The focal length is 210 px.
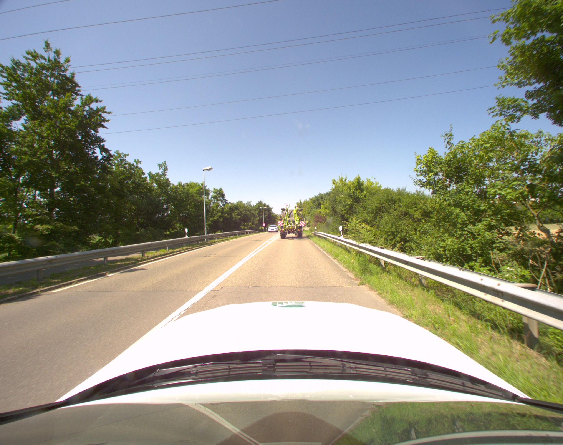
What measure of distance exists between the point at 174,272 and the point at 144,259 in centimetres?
330

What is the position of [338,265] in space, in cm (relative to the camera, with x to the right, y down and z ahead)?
(179, 147, 710)

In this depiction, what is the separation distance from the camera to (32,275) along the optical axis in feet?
20.5

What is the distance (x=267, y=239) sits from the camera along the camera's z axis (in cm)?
2065

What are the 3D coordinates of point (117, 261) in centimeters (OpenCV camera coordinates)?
(-640, 150, 804)

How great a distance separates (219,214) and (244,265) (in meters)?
31.0

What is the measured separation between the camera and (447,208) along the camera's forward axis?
5.63 m

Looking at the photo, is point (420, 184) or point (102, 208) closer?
point (420, 184)

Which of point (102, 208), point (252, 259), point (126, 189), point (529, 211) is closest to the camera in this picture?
point (529, 211)

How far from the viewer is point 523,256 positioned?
226 inches

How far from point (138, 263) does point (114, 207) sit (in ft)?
29.1

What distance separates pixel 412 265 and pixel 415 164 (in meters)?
3.62

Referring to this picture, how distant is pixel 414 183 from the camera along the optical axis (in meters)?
6.72

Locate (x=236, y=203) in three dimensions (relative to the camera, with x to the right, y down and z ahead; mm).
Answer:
(-12957, -4721, 55703)

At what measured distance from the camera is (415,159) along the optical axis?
20.9ft

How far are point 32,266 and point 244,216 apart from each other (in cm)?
5009

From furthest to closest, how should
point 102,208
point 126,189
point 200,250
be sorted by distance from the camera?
point 126,189, point 102,208, point 200,250

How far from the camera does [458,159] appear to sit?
577 centimetres

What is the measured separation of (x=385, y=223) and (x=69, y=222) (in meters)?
16.7

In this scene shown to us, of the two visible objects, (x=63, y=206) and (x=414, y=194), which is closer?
(x=414, y=194)

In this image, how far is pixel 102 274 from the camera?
6313mm

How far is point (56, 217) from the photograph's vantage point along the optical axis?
11.9 m

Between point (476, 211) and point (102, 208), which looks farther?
point (102, 208)
